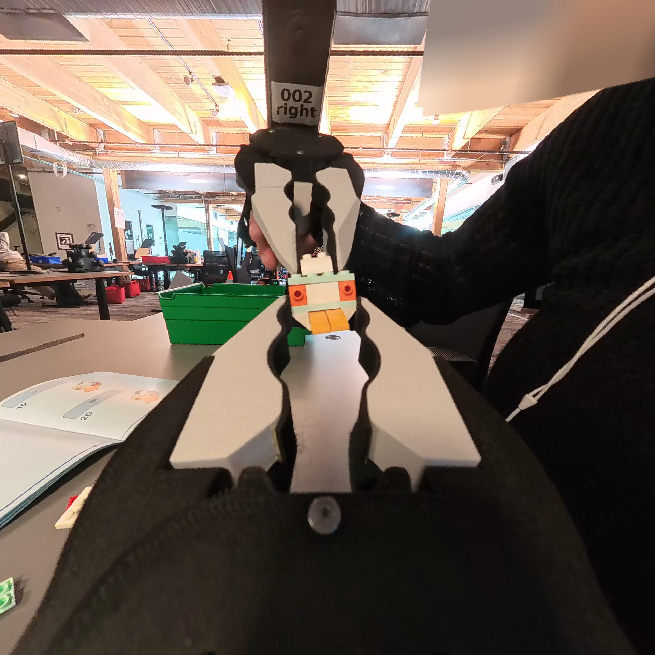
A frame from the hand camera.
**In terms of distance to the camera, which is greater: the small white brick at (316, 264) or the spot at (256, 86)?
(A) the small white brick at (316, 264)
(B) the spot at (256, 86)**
B

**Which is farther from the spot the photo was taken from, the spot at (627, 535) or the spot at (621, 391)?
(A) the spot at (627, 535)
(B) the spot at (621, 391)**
B

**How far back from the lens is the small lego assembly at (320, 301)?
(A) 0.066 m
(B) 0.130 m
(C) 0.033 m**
B

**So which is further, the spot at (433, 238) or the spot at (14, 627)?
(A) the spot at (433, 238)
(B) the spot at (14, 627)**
A

